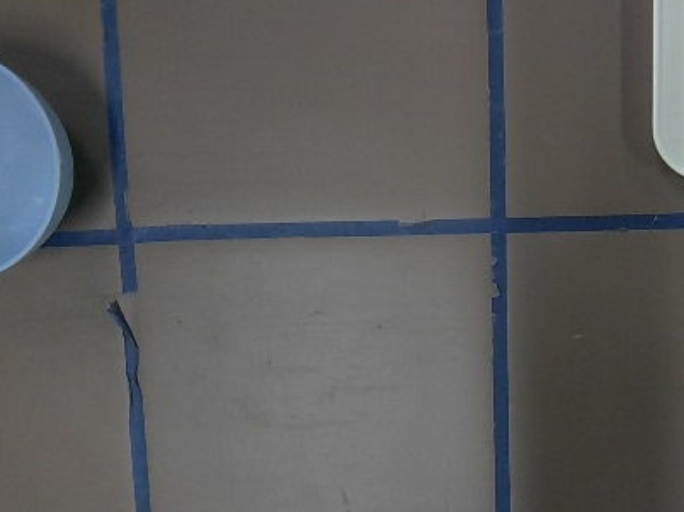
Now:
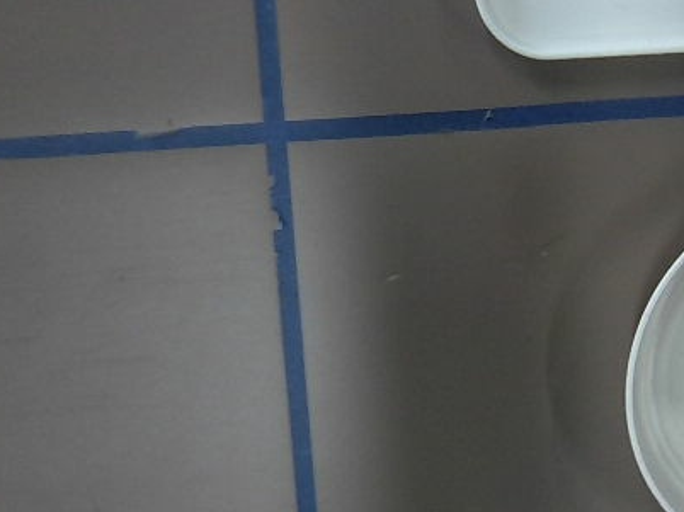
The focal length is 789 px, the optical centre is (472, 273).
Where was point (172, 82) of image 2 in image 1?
[429, 188]
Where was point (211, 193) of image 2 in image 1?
[450, 268]
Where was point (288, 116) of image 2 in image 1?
[508, 214]
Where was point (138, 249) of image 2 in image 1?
[394, 307]
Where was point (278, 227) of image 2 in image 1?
[495, 295]
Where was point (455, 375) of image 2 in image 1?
[620, 413]
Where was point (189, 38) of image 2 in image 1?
[444, 158]
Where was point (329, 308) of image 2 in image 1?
[529, 357]
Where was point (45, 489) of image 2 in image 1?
[307, 483]
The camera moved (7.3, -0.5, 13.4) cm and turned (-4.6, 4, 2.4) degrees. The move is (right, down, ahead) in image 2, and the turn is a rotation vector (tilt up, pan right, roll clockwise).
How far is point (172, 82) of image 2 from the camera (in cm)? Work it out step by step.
In image 1: (429, 188)
Lens distortion: small
Corrected for the turn = (429, 188) rotated by (4.6, -4, -2.4) degrees = (368, 126)
Disparity in x = 368 - 172 = 196 px
Pixels from centre = 368 - 472 = -104 px
Depth = (focal length * move right - pixels from centre * move ahead) / disparity = (789 * 7.3 - (-104) * 13.4) / 196 = (5759.7 - (-1393.6)) / 196 = 7153.3 / 196 = 36.5 cm
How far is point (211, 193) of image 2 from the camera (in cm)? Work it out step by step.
In image 1: (450, 268)
Lens distortion: small
Corrected for the turn = (450, 268) rotated by (4.6, -4, -2.4) degrees = (393, 206)
Disparity in x = 393 - 211 = 182 px
Pixels from centre = 393 - 472 = -79 px
Depth = (focal length * move right - pixels from centre * move ahead) / disparity = (789 * 7.3 - (-79) * 13.4) / 182 = (5759.7 - (-1058.6)) / 182 = 6818.3 / 182 = 37.5 cm
